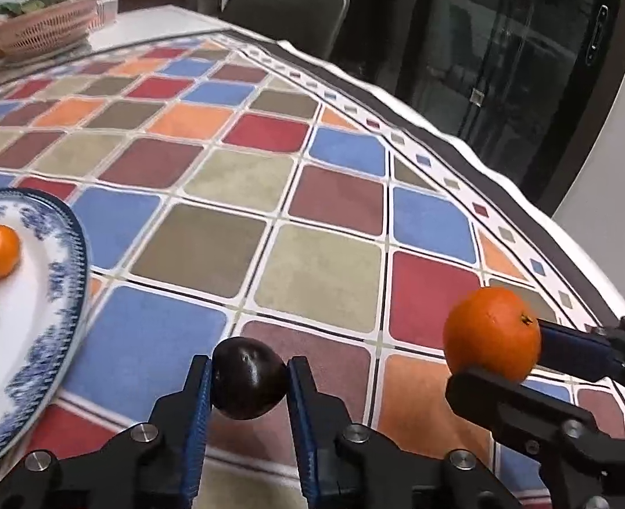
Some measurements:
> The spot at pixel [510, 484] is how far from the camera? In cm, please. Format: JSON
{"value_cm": 13.6}
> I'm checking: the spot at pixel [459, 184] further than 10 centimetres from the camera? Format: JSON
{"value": true}
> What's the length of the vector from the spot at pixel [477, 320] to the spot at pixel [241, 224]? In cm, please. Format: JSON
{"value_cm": 15.5}
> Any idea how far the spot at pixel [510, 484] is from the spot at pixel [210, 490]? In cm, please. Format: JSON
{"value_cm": 15.0}
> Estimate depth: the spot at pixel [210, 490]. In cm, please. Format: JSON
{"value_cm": 11.7}
